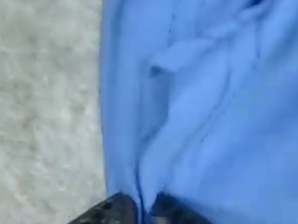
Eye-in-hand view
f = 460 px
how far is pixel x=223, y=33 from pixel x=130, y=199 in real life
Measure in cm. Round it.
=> 5 centimetres
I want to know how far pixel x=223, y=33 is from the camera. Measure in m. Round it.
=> 0.10 metres
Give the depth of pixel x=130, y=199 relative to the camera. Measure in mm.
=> 123 millimetres
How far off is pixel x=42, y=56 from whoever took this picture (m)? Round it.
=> 0.11 metres
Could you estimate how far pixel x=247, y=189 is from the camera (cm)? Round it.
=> 12 centimetres
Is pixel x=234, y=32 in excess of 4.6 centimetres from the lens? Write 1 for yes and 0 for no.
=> 1
